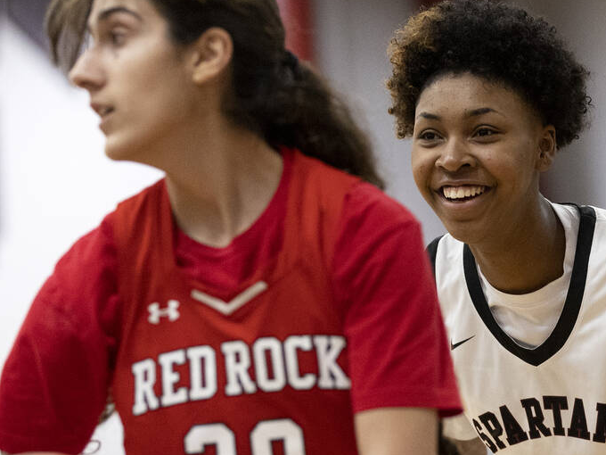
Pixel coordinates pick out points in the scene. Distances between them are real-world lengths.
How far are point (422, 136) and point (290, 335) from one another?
749 mm

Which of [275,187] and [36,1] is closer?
[275,187]

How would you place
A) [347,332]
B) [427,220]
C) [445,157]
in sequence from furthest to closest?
[427,220] → [445,157] → [347,332]

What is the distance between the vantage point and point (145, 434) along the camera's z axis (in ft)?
7.10

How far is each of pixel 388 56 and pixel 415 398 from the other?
3.89 ft

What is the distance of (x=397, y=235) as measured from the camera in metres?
2.05

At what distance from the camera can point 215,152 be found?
2.22 metres

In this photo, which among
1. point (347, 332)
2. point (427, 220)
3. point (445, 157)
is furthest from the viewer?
point (427, 220)

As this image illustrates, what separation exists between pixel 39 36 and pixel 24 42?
0.61 feet

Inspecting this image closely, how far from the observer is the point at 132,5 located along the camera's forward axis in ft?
7.11

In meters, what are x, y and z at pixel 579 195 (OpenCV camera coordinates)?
(2.93, -0.34, 14.55)

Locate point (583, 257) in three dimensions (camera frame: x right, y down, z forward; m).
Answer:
(0.55, 0.06, 2.70)

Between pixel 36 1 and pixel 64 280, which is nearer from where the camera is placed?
pixel 64 280

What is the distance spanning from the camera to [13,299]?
10.9 m

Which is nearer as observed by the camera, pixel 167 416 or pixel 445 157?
pixel 167 416

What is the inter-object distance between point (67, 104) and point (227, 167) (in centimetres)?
946

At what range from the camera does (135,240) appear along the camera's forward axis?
2.27 metres

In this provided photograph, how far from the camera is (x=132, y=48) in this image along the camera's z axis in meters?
2.15

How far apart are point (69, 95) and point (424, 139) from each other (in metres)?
9.07

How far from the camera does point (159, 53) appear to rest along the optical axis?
7.04 feet

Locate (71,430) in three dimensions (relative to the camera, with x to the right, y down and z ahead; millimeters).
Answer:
(-377, 332, 2287)

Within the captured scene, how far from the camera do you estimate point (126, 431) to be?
7.24 ft

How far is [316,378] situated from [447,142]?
2.43 feet
